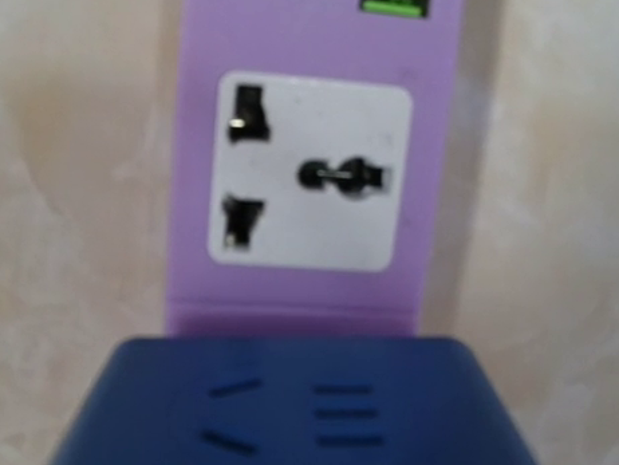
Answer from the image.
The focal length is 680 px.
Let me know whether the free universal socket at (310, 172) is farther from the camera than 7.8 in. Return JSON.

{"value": false}

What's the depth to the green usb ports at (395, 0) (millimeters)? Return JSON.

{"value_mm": 113}

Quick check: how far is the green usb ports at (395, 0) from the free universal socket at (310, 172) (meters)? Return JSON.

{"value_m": 0.033}

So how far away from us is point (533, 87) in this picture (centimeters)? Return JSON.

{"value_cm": 15.4}

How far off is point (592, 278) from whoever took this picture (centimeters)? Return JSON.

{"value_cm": 16.9}

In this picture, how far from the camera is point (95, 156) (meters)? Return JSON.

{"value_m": 0.143}

